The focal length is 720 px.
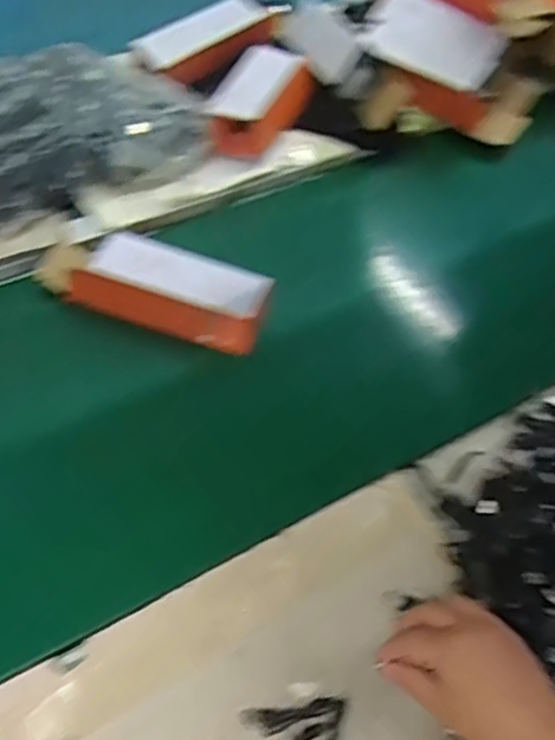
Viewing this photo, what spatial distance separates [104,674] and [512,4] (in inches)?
36.95

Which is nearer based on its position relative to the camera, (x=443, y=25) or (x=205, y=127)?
(x=205, y=127)

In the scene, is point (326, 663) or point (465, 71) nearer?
point (326, 663)

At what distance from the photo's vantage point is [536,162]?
3.635 ft

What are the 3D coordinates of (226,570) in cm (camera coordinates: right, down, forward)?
(-4.2, 16.4, 58.0)

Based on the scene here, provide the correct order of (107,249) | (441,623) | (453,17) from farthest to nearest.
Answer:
1. (453,17)
2. (107,249)
3. (441,623)

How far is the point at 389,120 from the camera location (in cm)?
95.7

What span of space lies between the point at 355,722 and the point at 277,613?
9.6cm

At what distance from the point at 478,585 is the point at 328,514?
0.135 meters

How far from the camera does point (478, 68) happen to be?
1.016 metres

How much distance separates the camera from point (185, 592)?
1.831 feet

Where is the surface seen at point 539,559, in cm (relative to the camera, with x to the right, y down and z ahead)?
(21.3, 15.7, 61.3)

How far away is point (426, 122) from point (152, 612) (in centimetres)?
75.4

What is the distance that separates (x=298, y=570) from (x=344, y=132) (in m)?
0.627

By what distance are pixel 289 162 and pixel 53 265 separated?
0.336 meters

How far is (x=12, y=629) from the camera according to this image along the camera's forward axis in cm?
100.7

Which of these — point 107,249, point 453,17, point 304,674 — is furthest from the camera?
point 453,17

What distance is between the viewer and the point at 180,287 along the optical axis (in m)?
0.701

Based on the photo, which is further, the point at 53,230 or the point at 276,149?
the point at 276,149

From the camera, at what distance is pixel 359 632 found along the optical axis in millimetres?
585

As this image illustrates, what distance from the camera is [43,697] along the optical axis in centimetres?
49.7

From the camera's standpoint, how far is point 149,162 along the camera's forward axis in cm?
83.1

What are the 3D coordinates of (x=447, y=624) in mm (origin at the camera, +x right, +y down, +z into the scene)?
(111, 169, 485)
